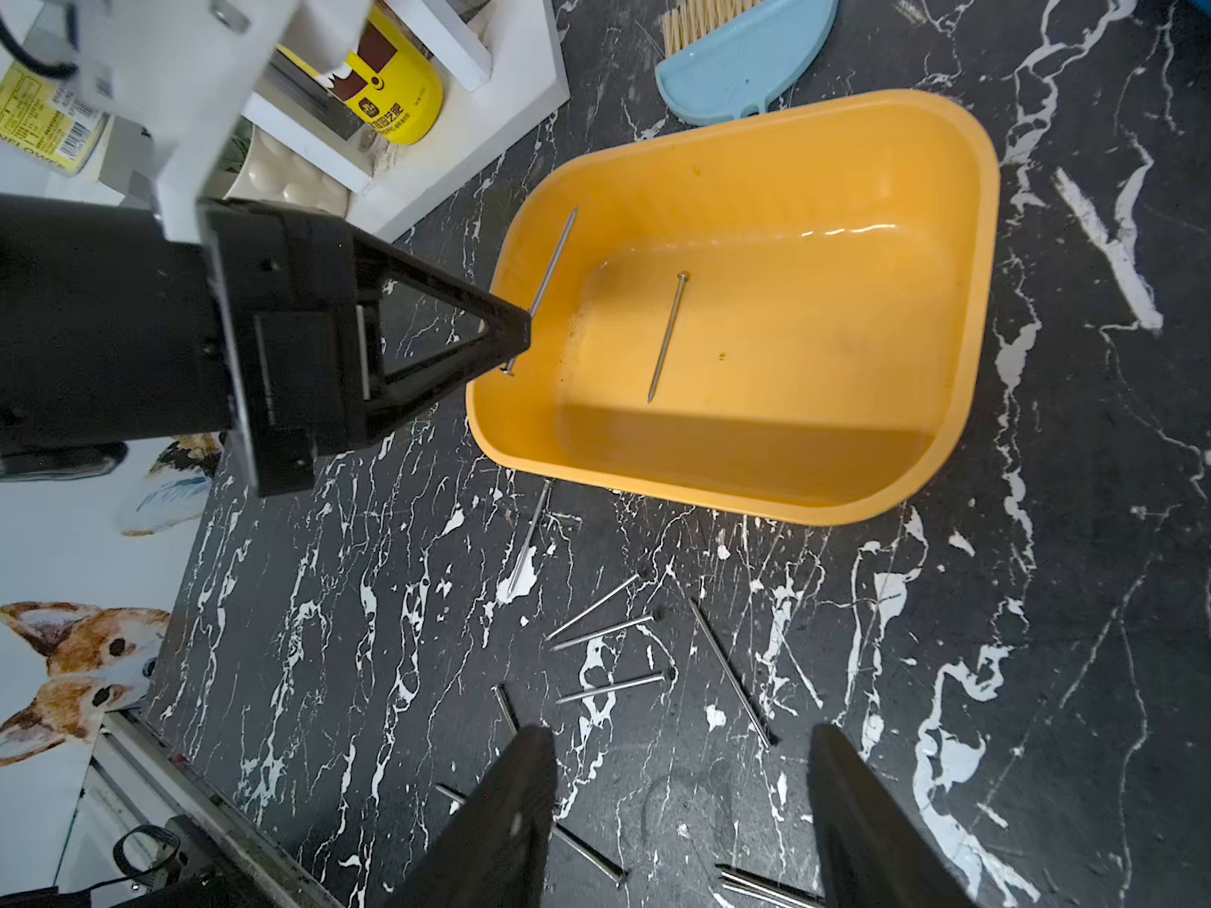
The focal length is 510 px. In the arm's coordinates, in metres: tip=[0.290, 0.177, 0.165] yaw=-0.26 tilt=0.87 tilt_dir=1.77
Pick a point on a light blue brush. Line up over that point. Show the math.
Light blue brush: pixel (738, 45)
Spot straight below the gripper: (843, 679)
Offset right in the image ≈ -0.035 m
Offset up in the image ≈ 0.359 m
Image right, in the arm's axes = (cos(yaw), sin(yaw)) = (cos(-0.26), sin(-0.26)) = (0.966, -0.257)
Image up, in the arm's axes = (-sin(yaw), cos(yaw)) = (0.257, 0.966)
Move = offset right × image right + offset up × image up = -0.035 × (0.966, -0.257) + 0.359 × (0.257, 0.966) = (0.058, 0.356) m
Target = tip + move = (0.290, 0.177) + (0.058, 0.356) = (0.348, 0.533) m
Length of the move = √(0.058² + 0.356²) = 0.361 m
Lined up to begin with (within 0.02 m)? 0.361 ≥ 0.02, so no
